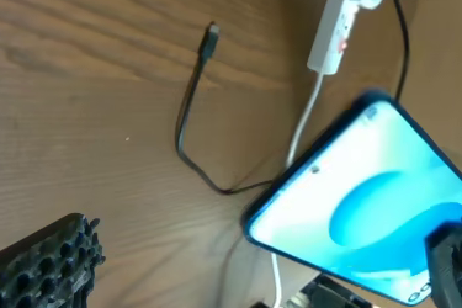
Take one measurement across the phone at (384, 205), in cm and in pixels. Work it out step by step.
Real size ≈ 7.3 cm
Opposite edges: (320, 269), (440, 150)
Apparent size = √((440 - 320)² + (269 - 150)²) = 169 px
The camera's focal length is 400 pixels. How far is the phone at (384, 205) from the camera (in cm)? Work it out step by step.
Depth = focal length · real size / apparent size = 400 · 7.3 / 169 = 17.3 cm
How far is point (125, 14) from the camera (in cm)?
28.7
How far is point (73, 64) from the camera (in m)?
0.27
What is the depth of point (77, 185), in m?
0.30
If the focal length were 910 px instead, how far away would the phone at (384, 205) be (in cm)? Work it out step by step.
Depth = focal length · real size / apparent size = 910 · 7.3 / 169 = 39.3 cm
